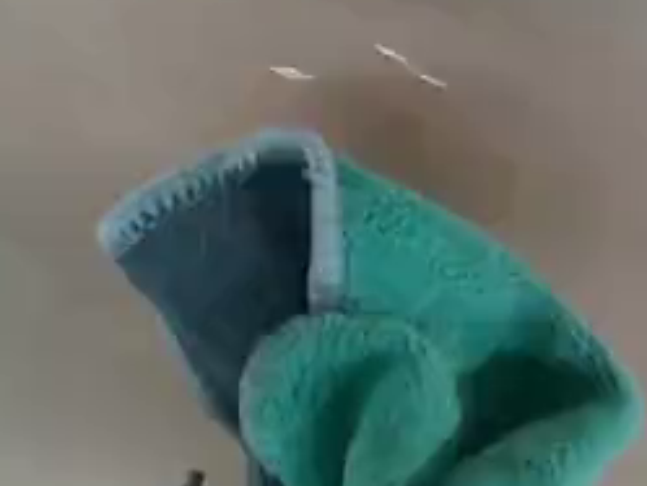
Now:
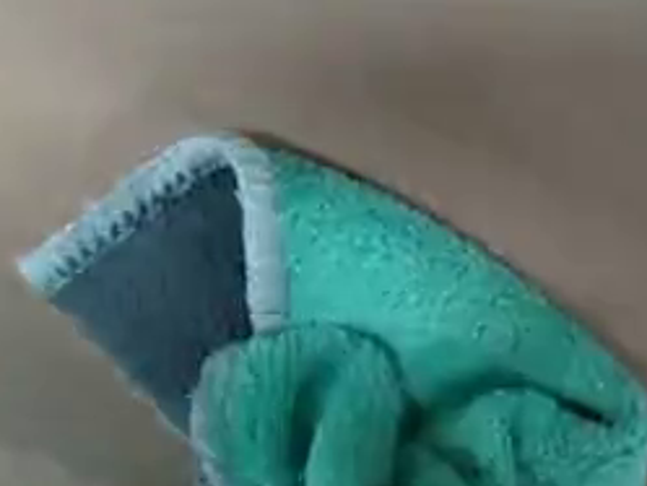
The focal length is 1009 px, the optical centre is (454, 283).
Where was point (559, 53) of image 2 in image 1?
[575, 0]
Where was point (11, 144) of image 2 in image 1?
[301, 96]
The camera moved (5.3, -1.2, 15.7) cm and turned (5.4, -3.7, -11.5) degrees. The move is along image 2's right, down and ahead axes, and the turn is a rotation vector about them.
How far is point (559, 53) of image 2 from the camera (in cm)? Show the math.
Match in image 1: (575, 0)
Lens distortion: small
Corrected for the turn = (575, 0) rotated by (-5.4, 3.7, 11.5) degrees = (682, 133)
Disparity in x = 682 − 559 = 123 px
Pixels from centre = 682 − 454 = 228 px
Depth = (focal length × move right − pixels from centre × move ahead) / disparity = (1009 × 5.3 − 228 × 15.7) / 123 = (5347.7 − 3579.6) / 123 = 1768.1 / 123 = 14.4 cm
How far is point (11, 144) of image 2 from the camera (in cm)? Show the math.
Match in image 1: (301, 96)
Lens distortion: small
Corrected for the turn = (301, 96) rotated by (-5.4, 3.7, 11.5) degrees = (398, 174)
Disparity in x = 398 − 11 = 387 px
Pixels from centre = 398 − 454 = -56 px
Depth = (focal length × move right − pixels from centre × move ahead) / disparity = (1009 × 5.3 − (-56) × 15.7) / 387 = (5347.7 − (-879.2)) / 387 = 6226.9 / 387 = 16.1 cm
